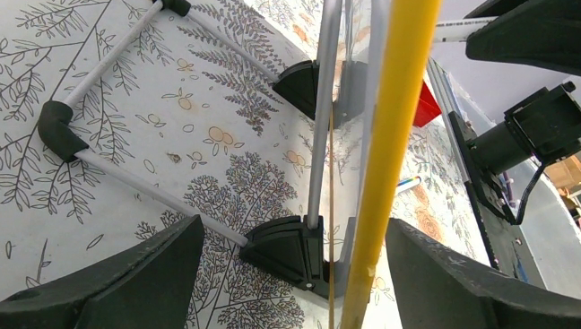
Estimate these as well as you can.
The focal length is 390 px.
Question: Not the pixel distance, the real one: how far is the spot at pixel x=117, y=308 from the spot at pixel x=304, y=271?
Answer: Best guess: 11.9 cm.

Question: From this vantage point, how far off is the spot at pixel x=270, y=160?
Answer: I'd say 24.3 cm.

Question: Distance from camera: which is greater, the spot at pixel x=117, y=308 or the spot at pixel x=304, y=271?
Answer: Farther: the spot at pixel x=304, y=271

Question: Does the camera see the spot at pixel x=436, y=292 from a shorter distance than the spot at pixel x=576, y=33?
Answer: yes

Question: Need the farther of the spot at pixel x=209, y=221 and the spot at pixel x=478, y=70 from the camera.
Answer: The spot at pixel x=478, y=70.

